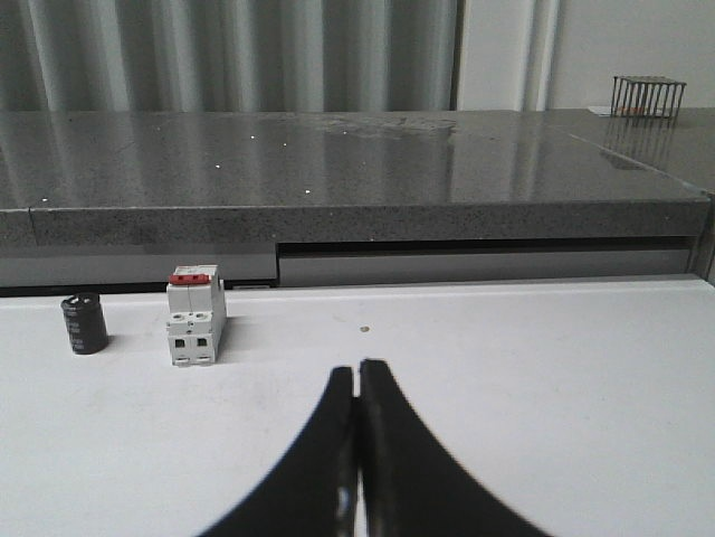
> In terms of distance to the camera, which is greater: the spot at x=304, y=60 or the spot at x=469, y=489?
The spot at x=304, y=60.
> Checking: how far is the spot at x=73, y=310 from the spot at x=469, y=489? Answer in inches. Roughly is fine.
18 inches.
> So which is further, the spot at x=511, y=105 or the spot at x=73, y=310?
The spot at x=511, y=105.
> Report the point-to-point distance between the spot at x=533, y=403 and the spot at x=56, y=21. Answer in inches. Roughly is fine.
40 inches.
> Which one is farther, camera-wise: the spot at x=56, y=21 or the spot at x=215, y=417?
The spot at x=56, y=21.
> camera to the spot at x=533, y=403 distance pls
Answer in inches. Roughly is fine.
17 inches.
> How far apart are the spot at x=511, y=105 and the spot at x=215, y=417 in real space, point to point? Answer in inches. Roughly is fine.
36 inches.
